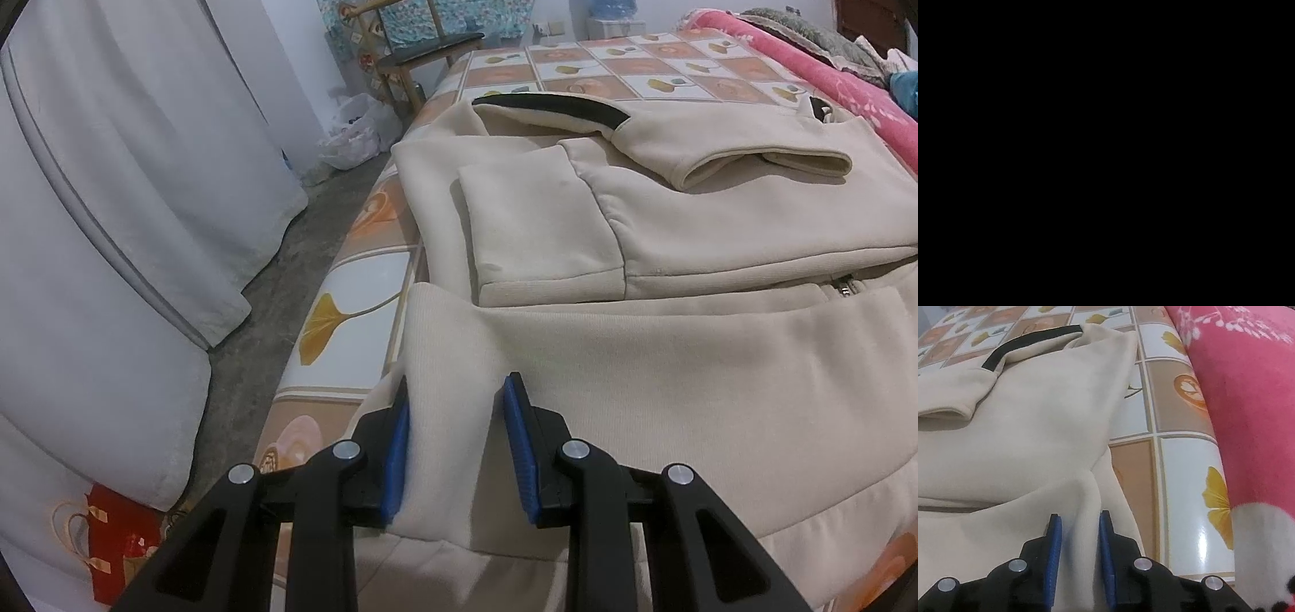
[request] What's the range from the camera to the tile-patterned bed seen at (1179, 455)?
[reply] 149 mm
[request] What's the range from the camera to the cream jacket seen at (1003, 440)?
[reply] 162 mm
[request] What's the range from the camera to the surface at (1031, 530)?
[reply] 123 mm
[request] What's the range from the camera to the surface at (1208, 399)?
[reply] 189 mm
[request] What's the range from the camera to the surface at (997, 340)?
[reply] 310 mm
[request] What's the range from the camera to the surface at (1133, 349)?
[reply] 212 mm
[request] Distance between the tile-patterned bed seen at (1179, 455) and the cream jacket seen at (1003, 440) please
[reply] 124 mm
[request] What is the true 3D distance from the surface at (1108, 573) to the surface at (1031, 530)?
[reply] 62 mm
